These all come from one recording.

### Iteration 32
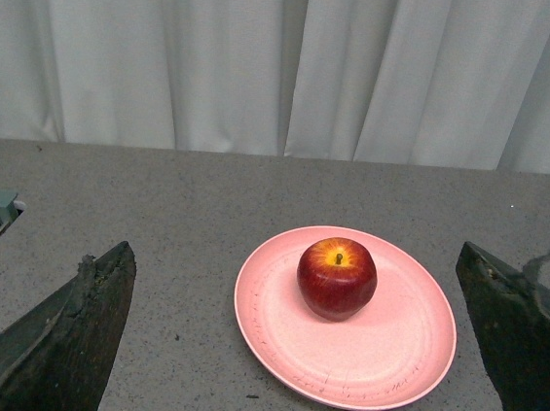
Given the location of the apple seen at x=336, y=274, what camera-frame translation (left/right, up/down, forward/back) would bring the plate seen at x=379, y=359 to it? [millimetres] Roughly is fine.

left: 42, up: 83, forward: 0


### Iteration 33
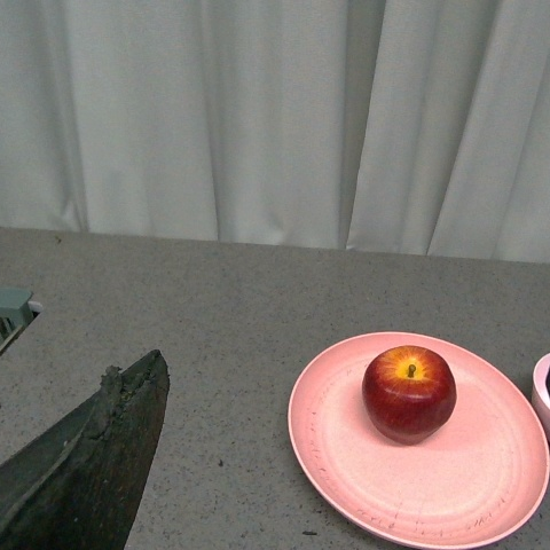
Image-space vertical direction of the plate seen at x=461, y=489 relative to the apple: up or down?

down


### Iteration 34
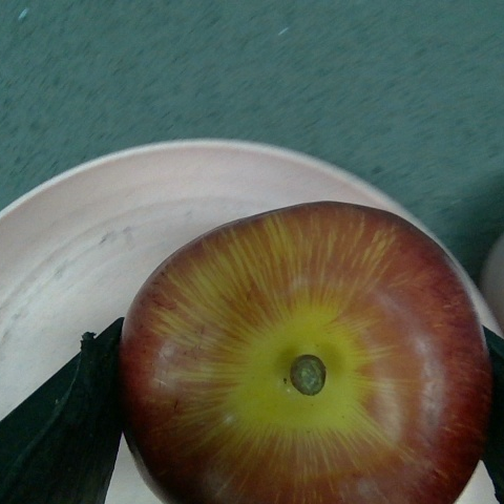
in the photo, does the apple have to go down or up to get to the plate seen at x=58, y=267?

up

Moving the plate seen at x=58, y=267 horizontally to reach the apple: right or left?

right

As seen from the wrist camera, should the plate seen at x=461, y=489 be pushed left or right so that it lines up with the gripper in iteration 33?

left

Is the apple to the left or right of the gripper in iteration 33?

right

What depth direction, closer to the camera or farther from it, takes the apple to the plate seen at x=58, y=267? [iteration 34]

farther

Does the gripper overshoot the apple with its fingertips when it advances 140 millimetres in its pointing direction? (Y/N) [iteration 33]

N

